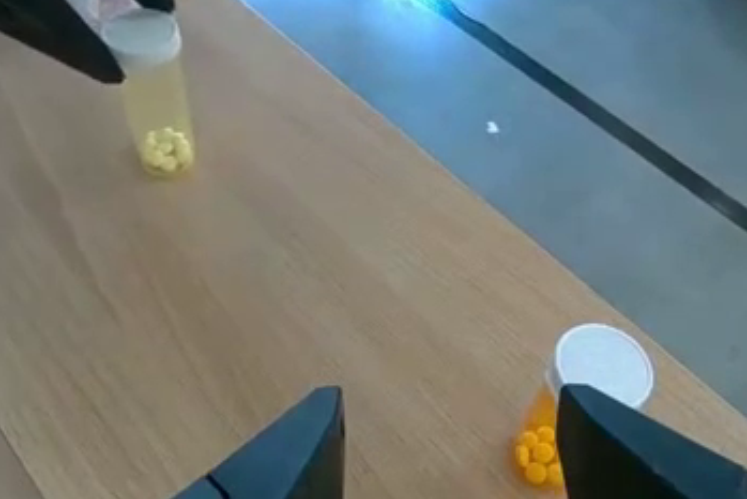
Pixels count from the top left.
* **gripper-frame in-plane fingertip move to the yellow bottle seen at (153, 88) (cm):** 10.2 left, 3.7 up
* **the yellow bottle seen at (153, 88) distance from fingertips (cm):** 20.4
